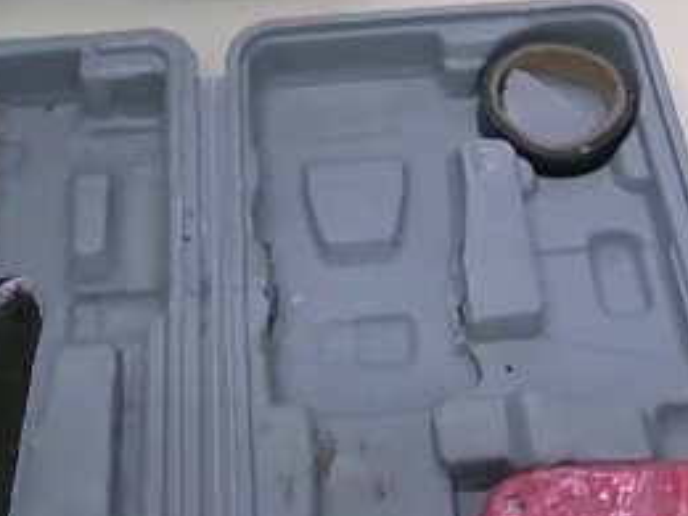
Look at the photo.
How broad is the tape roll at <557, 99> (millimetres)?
44

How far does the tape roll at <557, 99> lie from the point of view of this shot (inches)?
11.3

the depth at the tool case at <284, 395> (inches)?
10.0

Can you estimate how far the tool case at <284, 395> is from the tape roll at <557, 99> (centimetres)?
11.3

